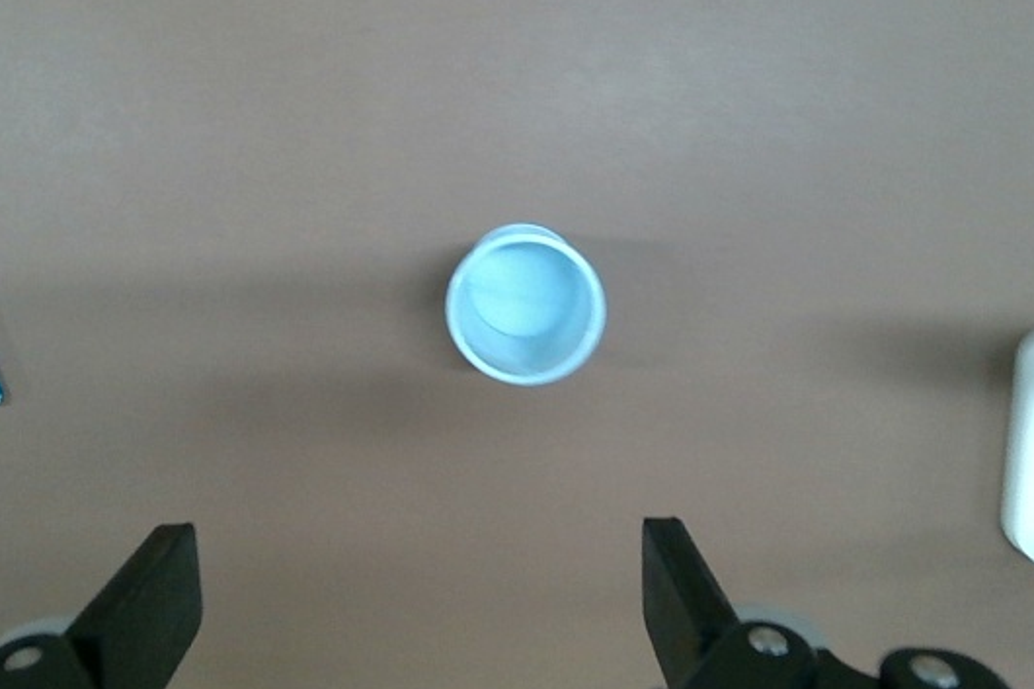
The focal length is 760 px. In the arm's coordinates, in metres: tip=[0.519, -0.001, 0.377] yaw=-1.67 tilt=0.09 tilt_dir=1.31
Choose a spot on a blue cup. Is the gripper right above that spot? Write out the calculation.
Blue cup: at (525, 305)
Where the gripper would land: (498, 295)
Error right in the picture ≈ 0.019 m
Error up in the picture ≈ -0.007 m
Picture right, in the arm's axes = (cos(yaw), sin(yaw)) = (cos(-1.67), sin(-1.67)) = (-0.099, -0.995)
Picture up, in the arm's axes = (-sin(yaw), cos(yaw)) = (0.995, -0.099)
Move = error right × picture right + error up × picture up = 0.019 × (-0.099, -0.995) + (-0.007) × (0.995, -0.099) = (-0.009, -0.018) m
New position = tip + move = (0.519, -0.001) + (-0.009, -0.018) = (0.510, -0.019) m
Length of the move = √((-0.009)² + (-0.018)²) = 0.02012 m
Lined up (within 0.02 m)? 0.02012 ≥ 0.02, so no
